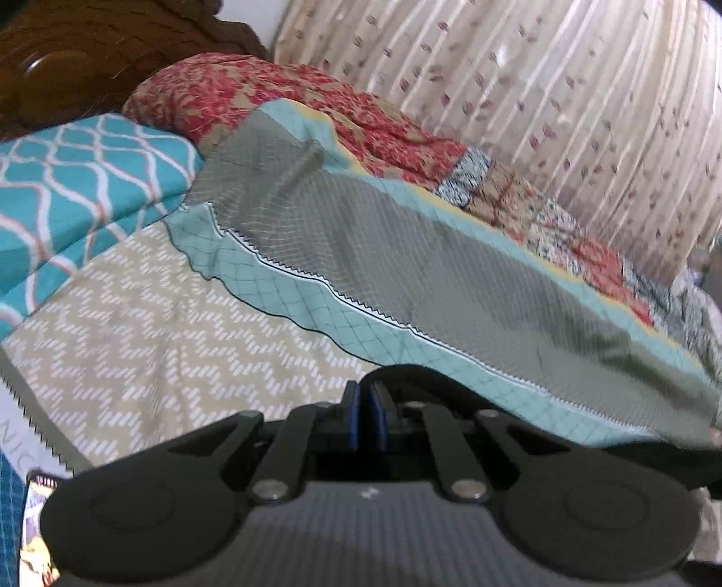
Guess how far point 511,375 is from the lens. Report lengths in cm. 45.0 centimeters
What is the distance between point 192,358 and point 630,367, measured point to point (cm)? 75.7 centimeters
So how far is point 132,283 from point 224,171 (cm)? 27.5 centimeters
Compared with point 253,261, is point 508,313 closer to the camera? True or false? False
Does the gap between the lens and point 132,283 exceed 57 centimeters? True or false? False
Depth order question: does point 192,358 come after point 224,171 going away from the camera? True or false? False
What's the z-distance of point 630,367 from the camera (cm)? 53.7 centimeters
